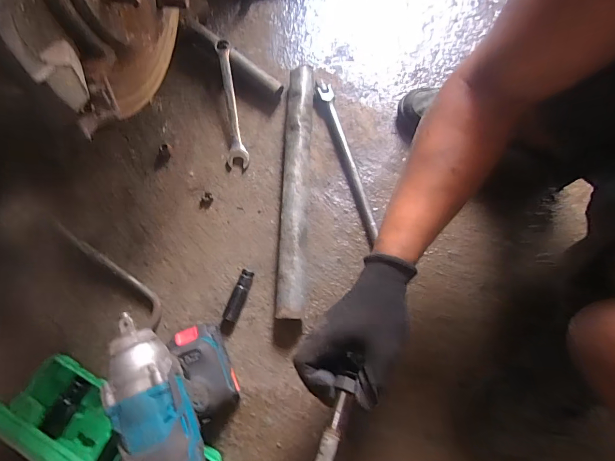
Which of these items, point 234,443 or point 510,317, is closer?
point 234,443

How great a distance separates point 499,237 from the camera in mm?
568

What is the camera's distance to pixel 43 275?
0.53 meters

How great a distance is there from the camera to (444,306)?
1.756ft

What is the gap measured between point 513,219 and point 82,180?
2.309 feet

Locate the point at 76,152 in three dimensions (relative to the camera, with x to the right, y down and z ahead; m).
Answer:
(-0.379, -0.128, 0.540)

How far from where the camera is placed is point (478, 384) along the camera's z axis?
492 millimetres

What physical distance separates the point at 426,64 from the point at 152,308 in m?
0.63

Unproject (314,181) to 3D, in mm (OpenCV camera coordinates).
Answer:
(10, -79, 567)

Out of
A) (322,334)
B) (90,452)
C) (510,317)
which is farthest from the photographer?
(510,317)

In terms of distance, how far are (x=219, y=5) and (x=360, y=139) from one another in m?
0.37

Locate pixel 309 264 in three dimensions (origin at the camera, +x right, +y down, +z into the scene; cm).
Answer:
(0.1, 5.2, 53.5)

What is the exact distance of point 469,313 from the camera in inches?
20.93

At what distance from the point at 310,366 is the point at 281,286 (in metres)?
0.17

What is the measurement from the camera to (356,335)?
333 mm

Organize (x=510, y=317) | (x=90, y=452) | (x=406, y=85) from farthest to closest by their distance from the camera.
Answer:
(x=406, y=85)
(x=510, y=317)
(x=90, y=452)

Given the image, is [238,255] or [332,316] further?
[238,255]

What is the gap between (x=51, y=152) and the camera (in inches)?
20.51

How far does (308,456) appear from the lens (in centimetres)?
47.6

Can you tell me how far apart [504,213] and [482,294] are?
0.450 ft

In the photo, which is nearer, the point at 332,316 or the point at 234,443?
the point at 332,316

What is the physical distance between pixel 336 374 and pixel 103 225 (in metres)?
0.44

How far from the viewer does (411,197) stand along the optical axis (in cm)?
36.0
